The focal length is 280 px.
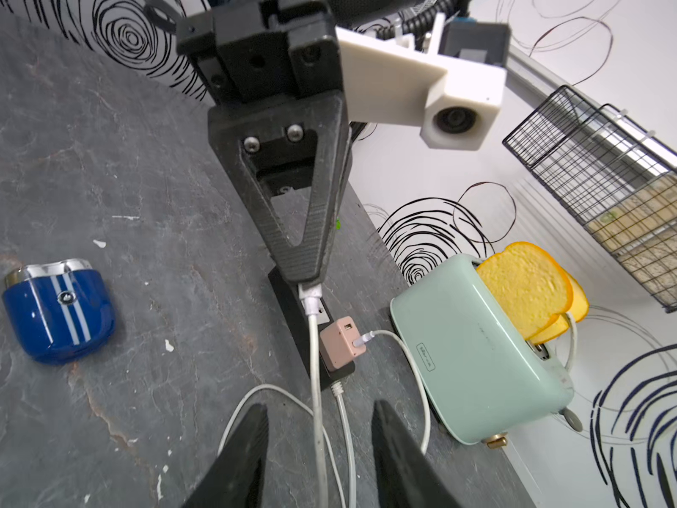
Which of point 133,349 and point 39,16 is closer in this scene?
point 133,349

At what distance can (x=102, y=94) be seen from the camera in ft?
1.248

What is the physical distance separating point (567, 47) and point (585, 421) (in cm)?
59.7

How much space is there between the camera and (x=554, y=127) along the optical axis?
0.509m

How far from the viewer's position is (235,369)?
0.918ft

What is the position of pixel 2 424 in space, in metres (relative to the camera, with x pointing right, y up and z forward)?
(-0.207, -0.098, 0.161)

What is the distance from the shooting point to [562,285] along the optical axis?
362 millimetres

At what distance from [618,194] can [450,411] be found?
0.397 metres

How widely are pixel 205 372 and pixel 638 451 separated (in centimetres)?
61.5

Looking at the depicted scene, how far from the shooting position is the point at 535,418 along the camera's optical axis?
1.223 ft

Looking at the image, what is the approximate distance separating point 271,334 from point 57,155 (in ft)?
0.967

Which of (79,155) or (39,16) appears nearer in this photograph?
(79,155)

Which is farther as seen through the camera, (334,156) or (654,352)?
(654,352)

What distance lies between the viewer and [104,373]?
208 mm

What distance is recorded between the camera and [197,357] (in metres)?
0.261

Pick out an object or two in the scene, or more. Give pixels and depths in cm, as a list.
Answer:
- electric shaver [59, 308]: 18.7 cm
- pinkish cube adapter [338, 346]: 30.4 cm

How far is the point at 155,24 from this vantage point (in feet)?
1.587

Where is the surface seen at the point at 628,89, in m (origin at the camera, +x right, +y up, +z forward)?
(0.455, 0.242, 0.477)
